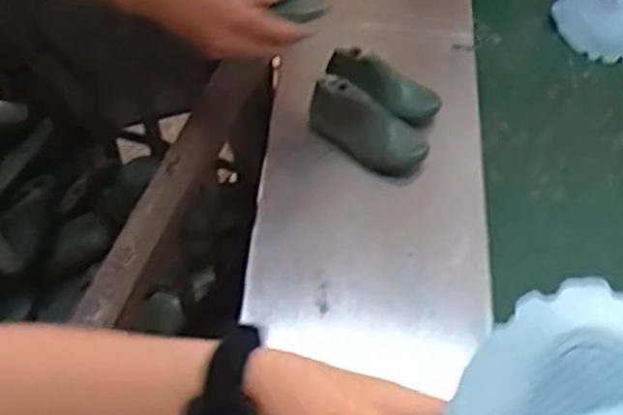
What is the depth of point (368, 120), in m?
0.78
